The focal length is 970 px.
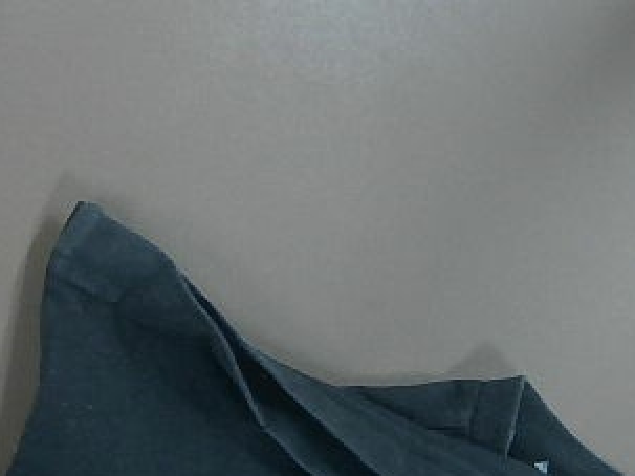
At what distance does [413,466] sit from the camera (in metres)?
0.344

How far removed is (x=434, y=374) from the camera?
362 mm

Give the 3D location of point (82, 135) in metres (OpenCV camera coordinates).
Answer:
(-0.073, -0.032, 0.299)

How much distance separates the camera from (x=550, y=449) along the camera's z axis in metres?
0.383

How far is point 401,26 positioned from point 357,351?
0.121m

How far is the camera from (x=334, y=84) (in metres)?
0.347

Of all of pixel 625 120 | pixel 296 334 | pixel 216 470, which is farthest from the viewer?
pixel 625 120

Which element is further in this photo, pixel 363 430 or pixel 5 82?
pixel 363 430

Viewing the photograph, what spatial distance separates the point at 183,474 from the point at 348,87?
14.7 centimetres

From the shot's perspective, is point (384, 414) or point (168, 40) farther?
point (384, 414)

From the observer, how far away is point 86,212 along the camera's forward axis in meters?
0.294

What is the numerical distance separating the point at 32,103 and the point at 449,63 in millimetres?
161

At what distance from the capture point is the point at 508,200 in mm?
384

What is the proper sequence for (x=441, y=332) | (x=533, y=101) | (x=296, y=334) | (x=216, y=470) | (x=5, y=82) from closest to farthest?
(x=5, y=82)
(x=216, y=470)
(x=296, y=334)
(x=441, y=332)
(x=533, y=101)

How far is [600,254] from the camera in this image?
407mm

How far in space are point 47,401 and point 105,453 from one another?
0.079ft

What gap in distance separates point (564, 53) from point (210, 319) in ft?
0.641

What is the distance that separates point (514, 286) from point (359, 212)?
0.075 m

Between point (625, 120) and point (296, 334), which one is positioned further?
point (625, 120)

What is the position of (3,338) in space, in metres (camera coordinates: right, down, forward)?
(-0.093, 0.030, 0.284)

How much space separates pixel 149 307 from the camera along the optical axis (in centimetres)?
30.2

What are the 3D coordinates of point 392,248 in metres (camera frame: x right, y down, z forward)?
(0.027, 0.004, 0.355)

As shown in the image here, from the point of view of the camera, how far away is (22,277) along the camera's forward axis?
0.943 feet
